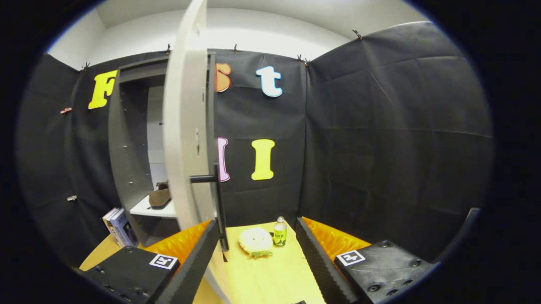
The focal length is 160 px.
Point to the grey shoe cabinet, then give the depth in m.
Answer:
(128, 130), 0.485 m

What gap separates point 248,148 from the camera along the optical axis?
1087mm

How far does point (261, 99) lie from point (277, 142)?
360 mm

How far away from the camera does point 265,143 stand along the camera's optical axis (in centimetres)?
112.5

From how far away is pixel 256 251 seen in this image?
639 mm

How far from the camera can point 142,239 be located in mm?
441

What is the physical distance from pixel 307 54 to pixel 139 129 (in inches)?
55.07

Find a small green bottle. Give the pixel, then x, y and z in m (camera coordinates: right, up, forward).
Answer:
[279,232], at (0.053, -0.443, 0.710)

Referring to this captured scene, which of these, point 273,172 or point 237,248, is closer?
point 237,248

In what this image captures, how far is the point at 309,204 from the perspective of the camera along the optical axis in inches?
47.76

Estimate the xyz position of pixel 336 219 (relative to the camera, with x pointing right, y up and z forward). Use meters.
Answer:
(0.457, -0.520, 0.968)

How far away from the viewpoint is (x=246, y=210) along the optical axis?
44.88 inches

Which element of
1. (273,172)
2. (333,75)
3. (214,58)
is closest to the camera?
(214,58)

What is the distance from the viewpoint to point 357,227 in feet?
2.616

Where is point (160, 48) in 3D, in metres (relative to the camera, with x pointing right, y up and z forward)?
(-0.773, 0.882, 0.764)

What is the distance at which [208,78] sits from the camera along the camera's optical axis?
0.450m

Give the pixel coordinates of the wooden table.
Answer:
[258, 281]

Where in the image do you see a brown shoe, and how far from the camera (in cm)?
(159,197), 50.7 cm

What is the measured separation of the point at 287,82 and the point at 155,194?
1155mm

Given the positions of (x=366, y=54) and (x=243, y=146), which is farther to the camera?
(x=243, y=146)

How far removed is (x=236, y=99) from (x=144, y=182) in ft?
2.584
